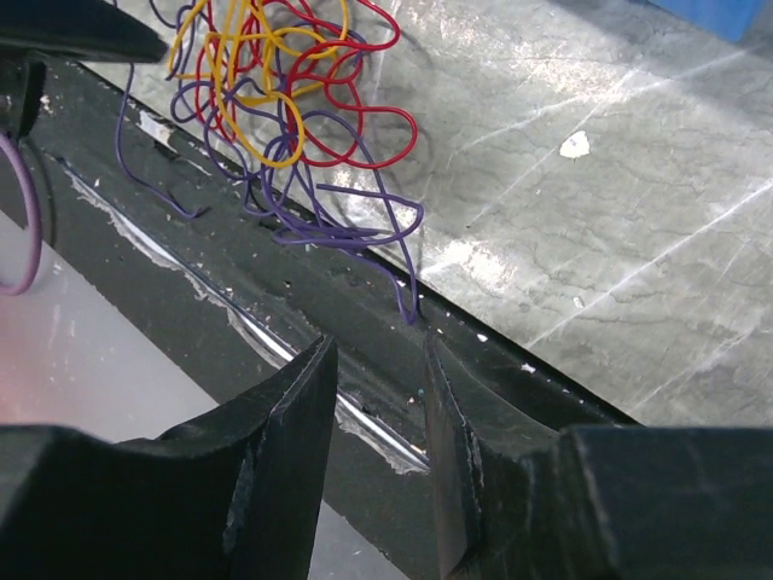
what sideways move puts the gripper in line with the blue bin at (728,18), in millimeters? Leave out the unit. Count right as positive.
+85
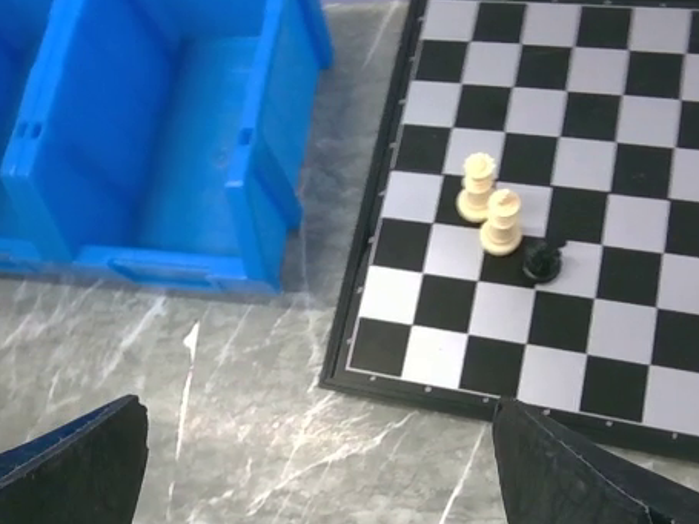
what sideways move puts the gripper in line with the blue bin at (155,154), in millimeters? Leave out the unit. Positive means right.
-146
